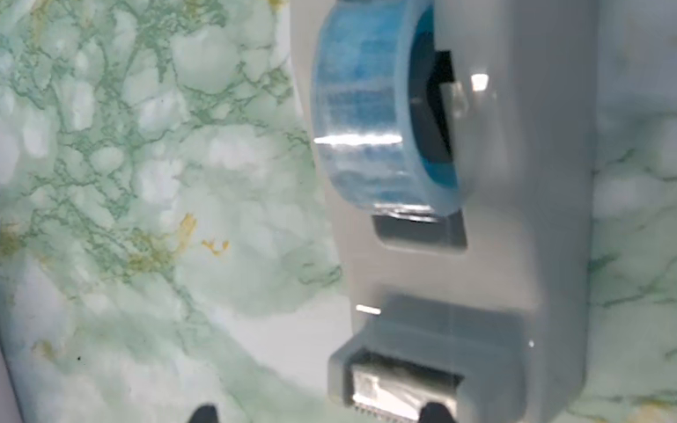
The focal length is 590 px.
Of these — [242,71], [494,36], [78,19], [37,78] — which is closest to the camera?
[494,36]

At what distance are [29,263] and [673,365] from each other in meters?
0.275

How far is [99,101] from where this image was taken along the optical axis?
253 millimetres

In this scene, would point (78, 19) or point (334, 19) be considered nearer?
point (334, 19)

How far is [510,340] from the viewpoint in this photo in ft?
0.429

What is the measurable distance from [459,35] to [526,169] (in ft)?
0.090

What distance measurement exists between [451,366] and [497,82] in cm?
5.6

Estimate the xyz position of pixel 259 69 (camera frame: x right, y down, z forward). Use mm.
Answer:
(-27, -47, 199)

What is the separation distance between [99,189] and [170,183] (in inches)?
1.91

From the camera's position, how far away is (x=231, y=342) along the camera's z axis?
0.219m

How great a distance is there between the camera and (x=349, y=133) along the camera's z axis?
0.108 meters

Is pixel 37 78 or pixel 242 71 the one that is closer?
pixel 242 71

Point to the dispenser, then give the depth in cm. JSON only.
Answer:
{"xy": [530, 24], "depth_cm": 10.9}

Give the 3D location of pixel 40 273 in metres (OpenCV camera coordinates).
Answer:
(-0.145, 0.026, 0.291)

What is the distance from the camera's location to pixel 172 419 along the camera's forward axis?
242mm

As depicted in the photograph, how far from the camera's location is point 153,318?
0.243m

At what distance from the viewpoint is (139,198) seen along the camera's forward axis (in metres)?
0.242

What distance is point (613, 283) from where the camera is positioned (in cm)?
14.4
